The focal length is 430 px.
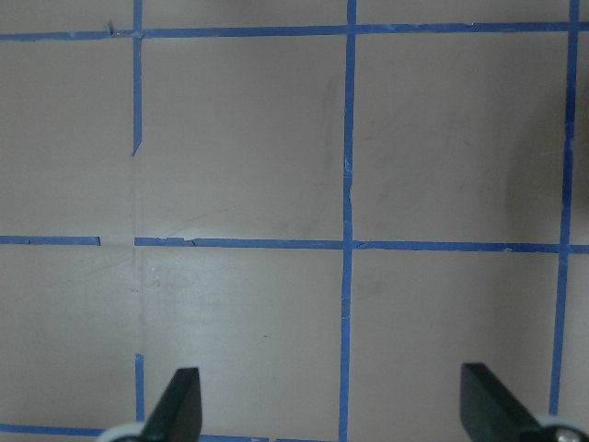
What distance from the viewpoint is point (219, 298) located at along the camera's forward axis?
0.499 metres

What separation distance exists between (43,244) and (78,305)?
84 millimetres

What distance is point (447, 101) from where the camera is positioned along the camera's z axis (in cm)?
46.4

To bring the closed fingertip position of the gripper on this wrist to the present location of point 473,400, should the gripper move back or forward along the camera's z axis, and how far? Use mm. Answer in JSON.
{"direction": "back", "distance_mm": 26}

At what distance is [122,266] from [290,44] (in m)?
0.319

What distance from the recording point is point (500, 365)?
481 millimetres

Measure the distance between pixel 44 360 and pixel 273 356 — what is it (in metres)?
0.283

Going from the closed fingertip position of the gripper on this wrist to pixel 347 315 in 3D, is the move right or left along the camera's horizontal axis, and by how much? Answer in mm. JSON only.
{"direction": "right", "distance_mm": 46}

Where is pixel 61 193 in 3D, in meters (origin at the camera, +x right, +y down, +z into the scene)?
(-0.277, -0.032, 0.504)

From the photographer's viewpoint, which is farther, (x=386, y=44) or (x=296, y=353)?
(x=296, y=353)

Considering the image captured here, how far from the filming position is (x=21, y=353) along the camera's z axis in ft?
1.716

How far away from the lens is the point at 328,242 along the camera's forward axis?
0.484 meters

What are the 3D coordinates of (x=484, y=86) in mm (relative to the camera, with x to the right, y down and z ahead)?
(202, -145, 460)

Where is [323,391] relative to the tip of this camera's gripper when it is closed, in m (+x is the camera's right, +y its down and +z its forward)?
(0.020, 0.141, 0.338)

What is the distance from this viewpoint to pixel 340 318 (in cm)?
49.0

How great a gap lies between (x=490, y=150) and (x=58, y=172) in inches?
19.39

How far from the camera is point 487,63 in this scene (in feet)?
1.502

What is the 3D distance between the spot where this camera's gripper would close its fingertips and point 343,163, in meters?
0.342

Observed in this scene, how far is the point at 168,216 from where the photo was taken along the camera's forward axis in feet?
1.627

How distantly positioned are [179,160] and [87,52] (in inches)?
6.40

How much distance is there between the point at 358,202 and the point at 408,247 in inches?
2.95

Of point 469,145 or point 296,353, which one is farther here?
point 296,353

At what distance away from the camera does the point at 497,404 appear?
0.388ft

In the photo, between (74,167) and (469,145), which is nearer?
(469,145)

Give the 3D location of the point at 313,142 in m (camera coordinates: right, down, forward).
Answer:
(0.019, -0.088, 0.477)
